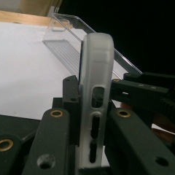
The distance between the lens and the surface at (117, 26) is 38.8in.
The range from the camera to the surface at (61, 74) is 13.3in.
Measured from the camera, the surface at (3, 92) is 9.0in away.
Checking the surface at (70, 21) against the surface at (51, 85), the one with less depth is the surface at (51, 85).
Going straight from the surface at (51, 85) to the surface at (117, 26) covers 32.1in.
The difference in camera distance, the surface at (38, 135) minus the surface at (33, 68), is -9.6in.
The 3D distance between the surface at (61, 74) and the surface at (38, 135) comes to 11.3in.
